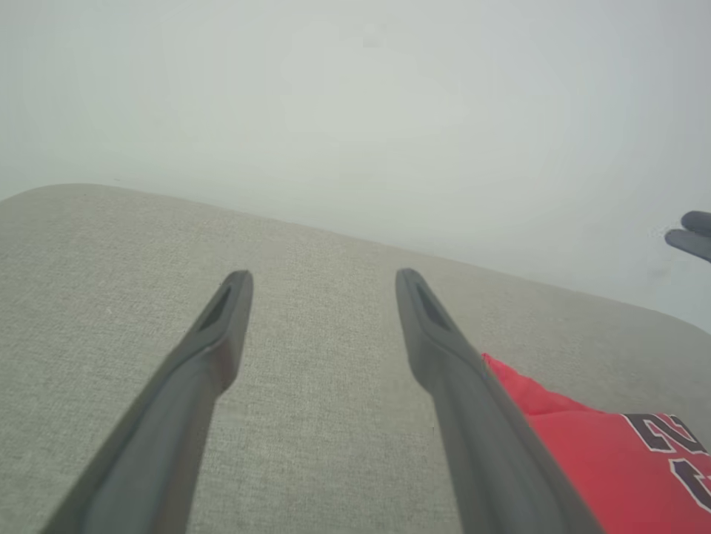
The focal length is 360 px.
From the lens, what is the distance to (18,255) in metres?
0.289

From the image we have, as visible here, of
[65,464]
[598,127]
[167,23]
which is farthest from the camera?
[598,127]

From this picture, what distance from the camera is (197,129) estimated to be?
58.1 centimetres

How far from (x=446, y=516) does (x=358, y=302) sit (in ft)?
0.626

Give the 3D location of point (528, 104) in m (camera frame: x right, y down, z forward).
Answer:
(0.292, -0.274, 0.606)

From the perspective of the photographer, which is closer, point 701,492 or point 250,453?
point 250,453

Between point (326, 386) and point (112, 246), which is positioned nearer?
point (326, 386)

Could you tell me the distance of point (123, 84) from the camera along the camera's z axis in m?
0.538

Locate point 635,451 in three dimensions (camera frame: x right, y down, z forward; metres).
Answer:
(0.198, 0.130, 0.260)

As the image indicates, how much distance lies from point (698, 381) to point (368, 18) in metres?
0.645

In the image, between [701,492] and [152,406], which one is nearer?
[152,406]

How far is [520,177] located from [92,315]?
26.63 inches

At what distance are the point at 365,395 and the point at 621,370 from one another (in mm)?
308

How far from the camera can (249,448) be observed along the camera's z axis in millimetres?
211

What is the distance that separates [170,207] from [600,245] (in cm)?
80.2

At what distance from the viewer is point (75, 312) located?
0.828ft

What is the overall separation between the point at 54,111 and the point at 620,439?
82.9 centimetres

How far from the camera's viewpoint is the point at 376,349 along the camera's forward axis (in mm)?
311

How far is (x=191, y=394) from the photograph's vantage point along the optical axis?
0.067m

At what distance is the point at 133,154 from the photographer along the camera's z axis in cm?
59.2

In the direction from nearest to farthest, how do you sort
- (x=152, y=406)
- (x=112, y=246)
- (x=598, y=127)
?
(x=152, y=406), (x=112, y=246), (x=598, y=127)

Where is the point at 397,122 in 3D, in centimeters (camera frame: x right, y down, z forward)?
(7.1, -24.2, 60.2)

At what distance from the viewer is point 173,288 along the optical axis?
11.92 inches
